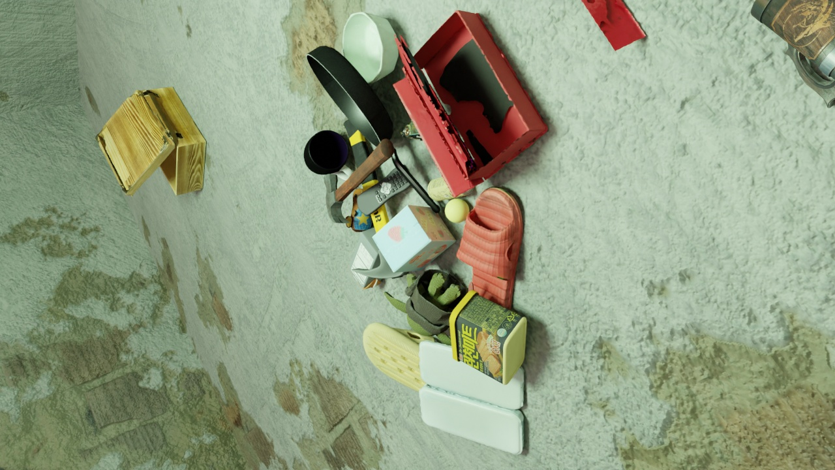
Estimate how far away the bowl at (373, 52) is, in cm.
101.9
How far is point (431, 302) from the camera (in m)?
1.045
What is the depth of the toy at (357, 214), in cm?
124.2
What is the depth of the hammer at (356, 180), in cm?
108.0
